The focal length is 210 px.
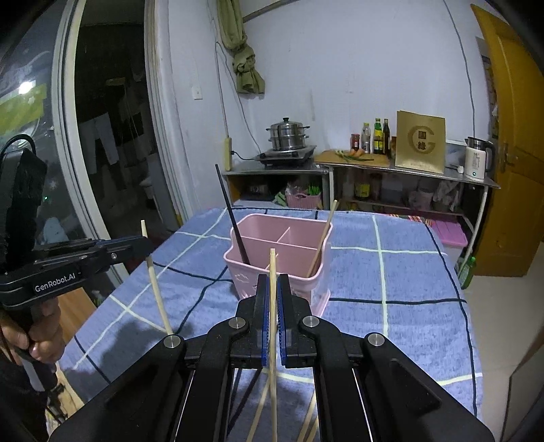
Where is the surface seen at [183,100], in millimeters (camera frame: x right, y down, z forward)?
(-524, -770, 1015)

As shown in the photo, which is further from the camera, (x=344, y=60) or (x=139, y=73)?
(x=139, y=73)

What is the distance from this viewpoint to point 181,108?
1020 mm

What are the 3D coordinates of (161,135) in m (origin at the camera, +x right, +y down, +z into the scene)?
(-0.689, -0.583, 1.099)

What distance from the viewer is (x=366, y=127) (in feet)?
4.109

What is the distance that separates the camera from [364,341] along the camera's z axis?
6.5cm

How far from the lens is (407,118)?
0.787m

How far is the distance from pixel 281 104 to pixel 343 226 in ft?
4.481

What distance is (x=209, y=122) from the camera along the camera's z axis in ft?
4.010

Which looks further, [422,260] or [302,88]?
[302,88]

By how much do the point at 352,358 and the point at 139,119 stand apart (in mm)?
3284

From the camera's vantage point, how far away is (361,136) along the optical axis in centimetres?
130.6

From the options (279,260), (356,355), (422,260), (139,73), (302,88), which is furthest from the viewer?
(139,73)

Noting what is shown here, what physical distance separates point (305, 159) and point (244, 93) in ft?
2.724

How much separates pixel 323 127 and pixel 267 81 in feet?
2.000

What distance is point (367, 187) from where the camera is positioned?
135.3 centimetres

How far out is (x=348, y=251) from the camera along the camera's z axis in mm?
447

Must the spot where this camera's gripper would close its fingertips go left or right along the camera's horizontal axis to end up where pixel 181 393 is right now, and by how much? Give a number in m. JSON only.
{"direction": "left", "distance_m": 0.032}

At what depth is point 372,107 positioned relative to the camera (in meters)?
1.182

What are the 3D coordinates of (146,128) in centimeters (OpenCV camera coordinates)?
(-174.2, -139.4, 230.9)

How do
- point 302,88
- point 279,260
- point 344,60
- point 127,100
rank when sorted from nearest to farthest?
point 279,260, point 344,60, point 302,88, point 127,100

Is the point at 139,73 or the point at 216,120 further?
the point at 139,73

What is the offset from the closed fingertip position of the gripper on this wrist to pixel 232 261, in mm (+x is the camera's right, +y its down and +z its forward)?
(-56, 12, 169)

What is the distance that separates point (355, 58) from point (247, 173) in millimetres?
1184

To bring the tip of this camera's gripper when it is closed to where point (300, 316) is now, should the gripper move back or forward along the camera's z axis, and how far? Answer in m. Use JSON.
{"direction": "back", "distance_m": 0.044}

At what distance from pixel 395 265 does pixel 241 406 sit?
380 millimetres

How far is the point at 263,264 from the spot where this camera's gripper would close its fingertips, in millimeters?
207
